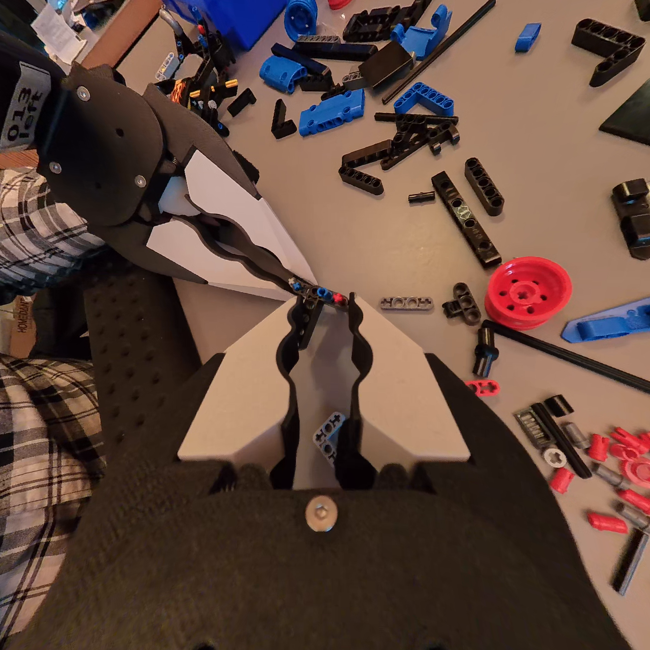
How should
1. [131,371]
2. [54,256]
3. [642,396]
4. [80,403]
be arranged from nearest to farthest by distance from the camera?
1. [642,396]
2. [131,371]
3. [54,256]
4. [80,403]

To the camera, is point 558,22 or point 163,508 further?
point 558,22

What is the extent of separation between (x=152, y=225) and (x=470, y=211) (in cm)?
18.9

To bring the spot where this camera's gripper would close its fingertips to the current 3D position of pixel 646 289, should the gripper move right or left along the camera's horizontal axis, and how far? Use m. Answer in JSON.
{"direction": "right", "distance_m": 0.142}

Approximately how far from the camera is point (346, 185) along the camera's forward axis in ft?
0.681

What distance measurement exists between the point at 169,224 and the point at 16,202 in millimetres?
177

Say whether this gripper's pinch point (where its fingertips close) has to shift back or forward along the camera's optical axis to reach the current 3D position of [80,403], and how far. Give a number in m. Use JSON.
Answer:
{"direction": "forward", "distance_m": 0.129}

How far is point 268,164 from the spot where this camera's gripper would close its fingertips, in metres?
0.174

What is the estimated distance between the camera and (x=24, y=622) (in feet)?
0.631

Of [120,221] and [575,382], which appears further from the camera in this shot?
[120,221]

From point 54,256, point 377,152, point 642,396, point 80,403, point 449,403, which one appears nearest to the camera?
point 449,403

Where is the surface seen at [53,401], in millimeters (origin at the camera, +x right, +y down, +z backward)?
(-266, 75, -268)

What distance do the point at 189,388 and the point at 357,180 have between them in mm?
178

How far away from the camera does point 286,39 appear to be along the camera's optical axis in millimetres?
294

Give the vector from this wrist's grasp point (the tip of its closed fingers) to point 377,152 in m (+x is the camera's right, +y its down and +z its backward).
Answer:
(0.037, -0.108, -0.042)

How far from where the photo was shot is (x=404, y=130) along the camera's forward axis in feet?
0.634

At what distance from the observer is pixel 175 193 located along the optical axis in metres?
0.171

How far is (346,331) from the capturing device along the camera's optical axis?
0.176 metres

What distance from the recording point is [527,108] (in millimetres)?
165

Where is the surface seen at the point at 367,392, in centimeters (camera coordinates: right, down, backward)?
(1.2, 1.9, -7.9)

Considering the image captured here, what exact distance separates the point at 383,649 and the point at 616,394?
0.465 ft

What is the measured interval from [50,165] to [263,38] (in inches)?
12.07

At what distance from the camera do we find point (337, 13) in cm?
26.8

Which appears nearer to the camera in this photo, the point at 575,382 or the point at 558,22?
the point at 575,382

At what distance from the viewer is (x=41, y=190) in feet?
0.744

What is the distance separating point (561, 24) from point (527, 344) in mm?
206

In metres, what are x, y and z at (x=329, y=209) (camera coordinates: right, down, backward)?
(0.004, -0.088, -0.208)
